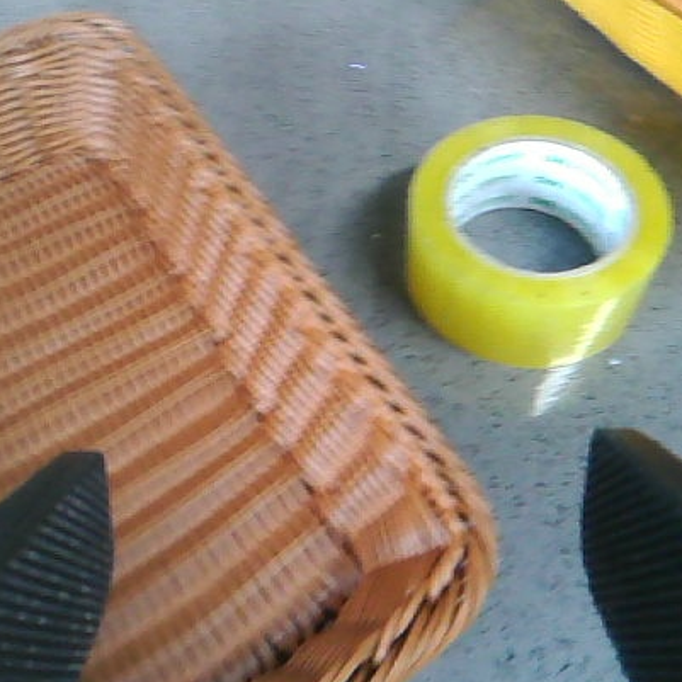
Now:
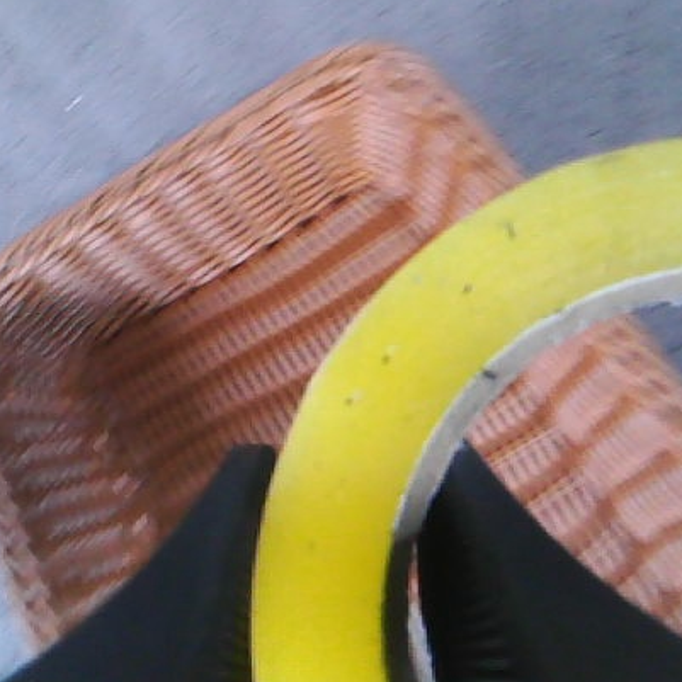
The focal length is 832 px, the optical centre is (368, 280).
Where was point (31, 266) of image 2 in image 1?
out of view
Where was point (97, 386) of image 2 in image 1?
out of view
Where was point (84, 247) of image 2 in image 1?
out of view
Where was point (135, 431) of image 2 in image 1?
out of view
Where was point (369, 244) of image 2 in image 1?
[73, 194]
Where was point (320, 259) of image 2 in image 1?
[23, 205]
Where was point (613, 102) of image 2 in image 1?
[305, 110]
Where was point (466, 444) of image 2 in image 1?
on the gripper
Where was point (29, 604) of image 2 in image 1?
out of view
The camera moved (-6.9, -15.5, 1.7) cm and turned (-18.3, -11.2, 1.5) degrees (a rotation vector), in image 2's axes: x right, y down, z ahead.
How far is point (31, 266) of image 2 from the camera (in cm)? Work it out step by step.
Match in image 1: out of view, so can't triangulate
Depth: about 35.4 cm
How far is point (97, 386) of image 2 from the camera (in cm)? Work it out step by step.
Match in image 1: out of view, so can't triangulate
Depth: about 38.7 cm
